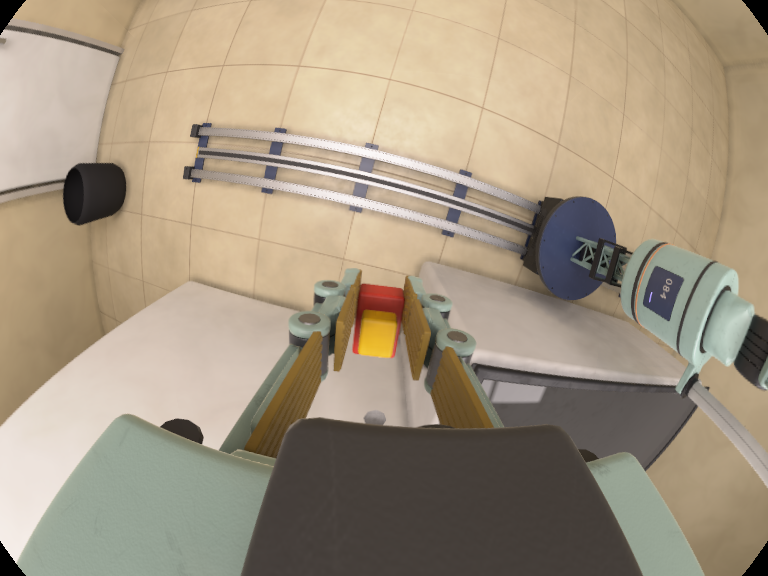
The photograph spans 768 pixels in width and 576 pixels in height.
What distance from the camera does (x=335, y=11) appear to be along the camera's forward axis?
2.848 feet

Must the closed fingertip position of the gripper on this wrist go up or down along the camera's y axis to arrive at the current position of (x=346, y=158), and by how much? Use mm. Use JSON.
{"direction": "up", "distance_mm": 599}

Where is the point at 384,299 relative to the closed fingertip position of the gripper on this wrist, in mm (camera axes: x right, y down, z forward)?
(2, -2, 2)

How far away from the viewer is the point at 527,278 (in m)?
1.36

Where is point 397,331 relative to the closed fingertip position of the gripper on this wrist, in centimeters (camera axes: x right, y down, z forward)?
(1.3, 2.4, 1.1)

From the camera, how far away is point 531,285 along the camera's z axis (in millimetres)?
1369

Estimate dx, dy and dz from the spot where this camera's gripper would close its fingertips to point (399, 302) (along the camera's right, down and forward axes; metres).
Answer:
(0.014, 0.000, 0.002)

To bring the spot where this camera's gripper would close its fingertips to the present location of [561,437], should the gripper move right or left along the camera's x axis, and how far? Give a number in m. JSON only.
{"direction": "right", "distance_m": 0.021}

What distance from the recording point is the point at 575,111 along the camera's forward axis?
40.24 inches

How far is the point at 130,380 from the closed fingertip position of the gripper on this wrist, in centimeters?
97.1

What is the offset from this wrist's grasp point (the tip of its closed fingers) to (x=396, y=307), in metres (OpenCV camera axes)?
(0.012, 0.004, 0.004)

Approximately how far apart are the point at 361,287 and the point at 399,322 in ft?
0.13

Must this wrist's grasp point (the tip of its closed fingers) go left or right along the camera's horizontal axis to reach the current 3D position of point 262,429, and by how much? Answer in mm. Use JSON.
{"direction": "left", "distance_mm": 32}

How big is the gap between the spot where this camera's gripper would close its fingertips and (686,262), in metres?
0.85

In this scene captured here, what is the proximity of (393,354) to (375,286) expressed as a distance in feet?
0.19

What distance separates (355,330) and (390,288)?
1.71 inches

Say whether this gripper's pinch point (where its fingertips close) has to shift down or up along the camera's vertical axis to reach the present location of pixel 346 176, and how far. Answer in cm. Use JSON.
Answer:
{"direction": "up", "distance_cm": 50.9}

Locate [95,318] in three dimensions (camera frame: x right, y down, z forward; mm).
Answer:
(-2414, 255, 1403)

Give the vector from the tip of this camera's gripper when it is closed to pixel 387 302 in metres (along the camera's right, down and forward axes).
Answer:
(0.005, 0.000, 0.002)

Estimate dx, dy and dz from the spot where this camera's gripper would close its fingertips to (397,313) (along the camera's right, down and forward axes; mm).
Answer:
(12, 9, 6)
